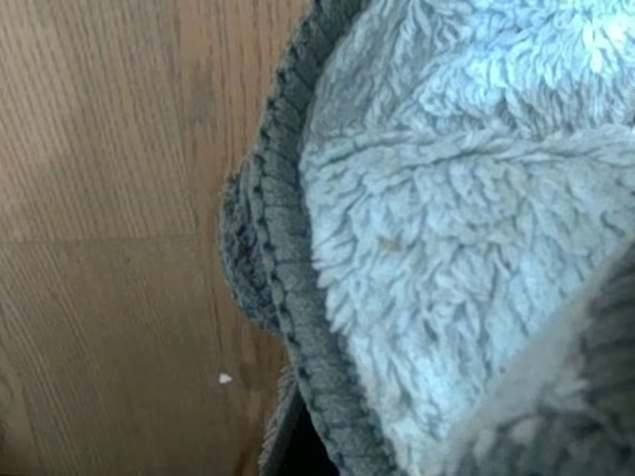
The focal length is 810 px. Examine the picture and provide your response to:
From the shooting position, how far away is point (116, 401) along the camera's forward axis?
1.705 feet

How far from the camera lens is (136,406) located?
520mm

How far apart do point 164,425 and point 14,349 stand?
101mm

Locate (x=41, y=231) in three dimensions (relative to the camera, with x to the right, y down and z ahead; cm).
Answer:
(-15.6, -0.3, 48.7)

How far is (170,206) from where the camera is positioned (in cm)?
47.3

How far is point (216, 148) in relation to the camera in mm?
459

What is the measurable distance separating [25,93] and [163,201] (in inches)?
3.55

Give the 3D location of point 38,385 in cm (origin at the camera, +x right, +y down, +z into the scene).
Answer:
(-17.2, 9.2, 52.2)

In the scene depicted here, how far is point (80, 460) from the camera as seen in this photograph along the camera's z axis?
53.8 centimetres

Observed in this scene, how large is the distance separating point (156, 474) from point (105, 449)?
0.036m

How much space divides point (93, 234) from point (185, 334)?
7.9cm

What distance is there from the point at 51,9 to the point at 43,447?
0.272m

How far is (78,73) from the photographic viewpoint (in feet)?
1.491

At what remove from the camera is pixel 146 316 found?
49.8cm

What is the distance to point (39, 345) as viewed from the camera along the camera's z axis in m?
0.512

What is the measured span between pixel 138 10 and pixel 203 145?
0.075m

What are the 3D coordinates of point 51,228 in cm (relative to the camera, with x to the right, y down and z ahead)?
(-15.0, -0.5, 48.6)

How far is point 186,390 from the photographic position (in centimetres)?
51.2
